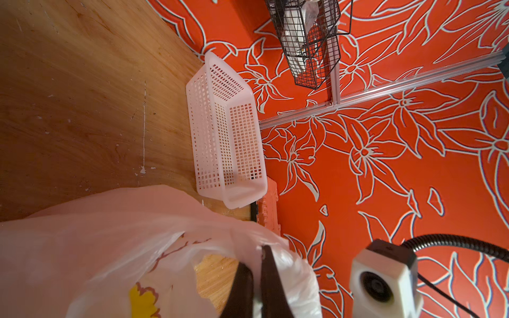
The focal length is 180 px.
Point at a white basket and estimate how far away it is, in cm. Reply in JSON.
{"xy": [230, 172], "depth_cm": 59.2}
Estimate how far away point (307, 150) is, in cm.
84.9
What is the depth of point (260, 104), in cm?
83.4
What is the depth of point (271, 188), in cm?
77.8
